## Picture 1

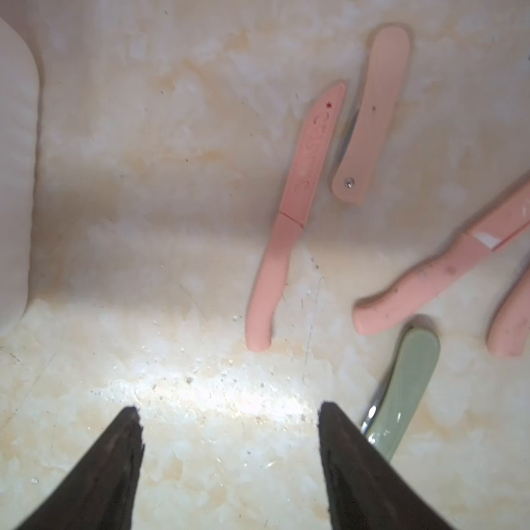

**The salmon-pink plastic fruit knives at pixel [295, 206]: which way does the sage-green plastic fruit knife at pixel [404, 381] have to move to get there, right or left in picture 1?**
left

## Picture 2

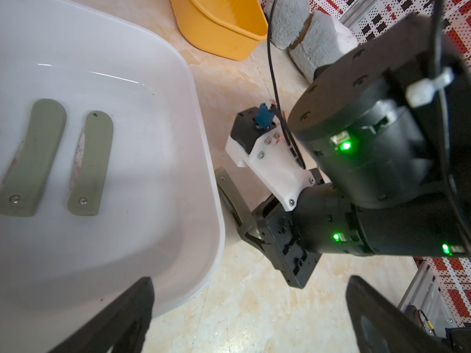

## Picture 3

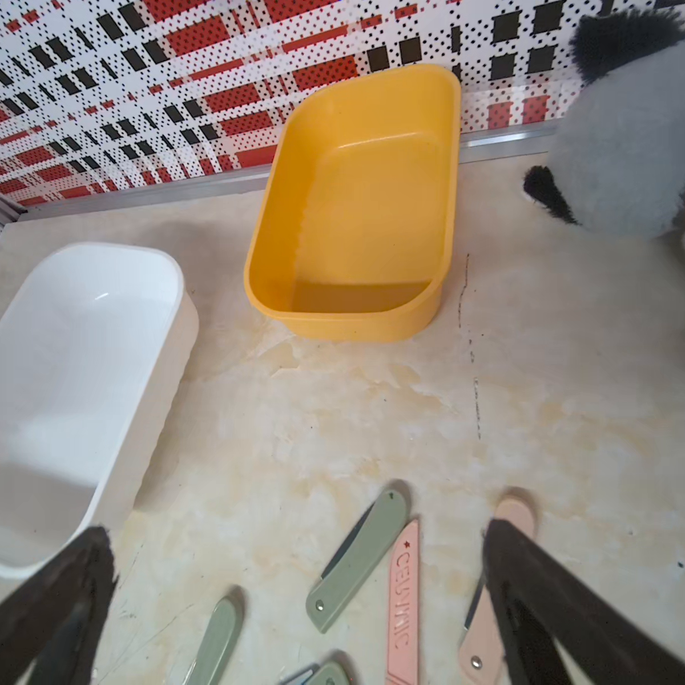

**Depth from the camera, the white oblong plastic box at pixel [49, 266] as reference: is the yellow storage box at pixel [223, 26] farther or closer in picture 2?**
farther

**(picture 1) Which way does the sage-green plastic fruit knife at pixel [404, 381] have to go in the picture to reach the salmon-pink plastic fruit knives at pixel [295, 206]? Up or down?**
up

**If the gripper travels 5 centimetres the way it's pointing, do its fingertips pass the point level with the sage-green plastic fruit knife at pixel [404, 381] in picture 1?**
nope

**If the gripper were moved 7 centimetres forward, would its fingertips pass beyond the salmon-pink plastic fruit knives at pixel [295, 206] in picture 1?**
nope

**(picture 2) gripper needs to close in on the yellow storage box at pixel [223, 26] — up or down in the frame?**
up

